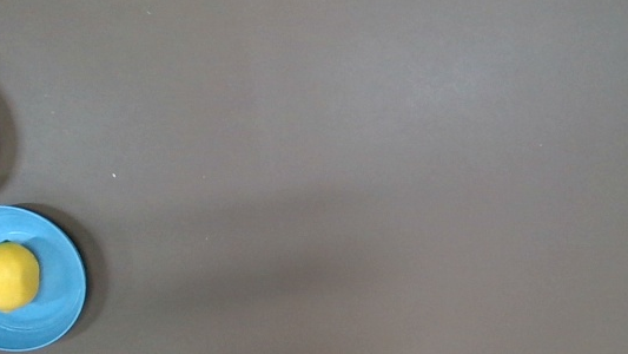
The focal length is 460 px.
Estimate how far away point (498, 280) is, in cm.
61.8
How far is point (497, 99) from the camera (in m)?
0.578
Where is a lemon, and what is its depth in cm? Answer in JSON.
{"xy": [11, 277], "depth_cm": 55.4}
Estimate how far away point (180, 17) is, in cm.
56.0
